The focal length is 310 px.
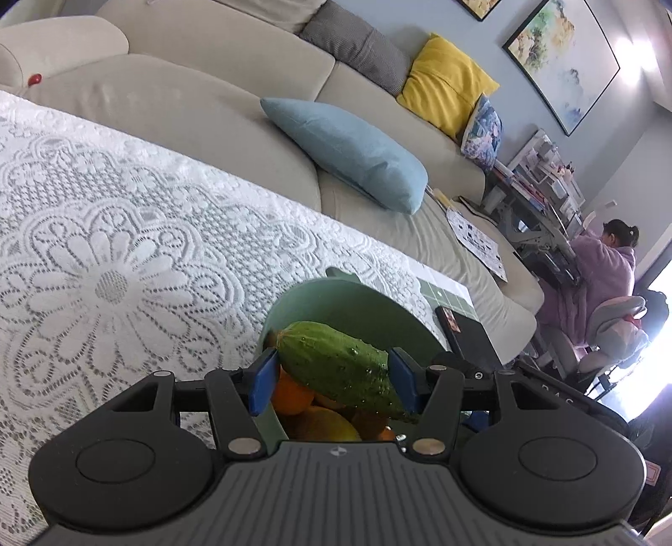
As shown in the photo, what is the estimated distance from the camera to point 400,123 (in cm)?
117.5

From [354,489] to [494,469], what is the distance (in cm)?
2.8

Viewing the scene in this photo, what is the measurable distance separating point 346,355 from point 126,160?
1.275 ft

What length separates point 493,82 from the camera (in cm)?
117.2

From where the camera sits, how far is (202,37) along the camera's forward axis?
0.775 meters

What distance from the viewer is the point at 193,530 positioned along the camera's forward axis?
3.5 centimetres

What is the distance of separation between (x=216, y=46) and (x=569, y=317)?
186.7 cm

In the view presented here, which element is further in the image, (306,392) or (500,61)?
(500,61)

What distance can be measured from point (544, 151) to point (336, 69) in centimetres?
133.0

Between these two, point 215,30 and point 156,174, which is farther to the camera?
point 215,30

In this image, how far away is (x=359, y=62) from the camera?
1022 millimetres

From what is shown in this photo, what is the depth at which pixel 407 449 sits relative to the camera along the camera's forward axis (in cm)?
6.0

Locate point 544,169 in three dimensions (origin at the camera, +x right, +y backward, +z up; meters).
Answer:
(1.241, -1.497, 0.664)

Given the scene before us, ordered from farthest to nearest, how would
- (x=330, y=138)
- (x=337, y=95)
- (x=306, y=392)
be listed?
(x=337, y=95)
(x=330, y=138)
(x=306, y=392)

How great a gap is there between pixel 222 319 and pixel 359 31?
1.257 m

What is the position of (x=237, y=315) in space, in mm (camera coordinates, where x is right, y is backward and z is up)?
(-93, -279, -32)

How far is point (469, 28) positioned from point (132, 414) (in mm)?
1712

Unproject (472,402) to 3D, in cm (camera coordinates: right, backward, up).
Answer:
(4.4, -9.0, -4.0)

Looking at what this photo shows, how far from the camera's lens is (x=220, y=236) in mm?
340

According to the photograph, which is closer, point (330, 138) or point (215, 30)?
point (330, 138)

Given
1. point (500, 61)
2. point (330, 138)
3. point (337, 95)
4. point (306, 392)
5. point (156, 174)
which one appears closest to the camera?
point (306, 392)

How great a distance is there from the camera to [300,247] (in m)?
0.421

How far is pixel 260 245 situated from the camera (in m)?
0.373
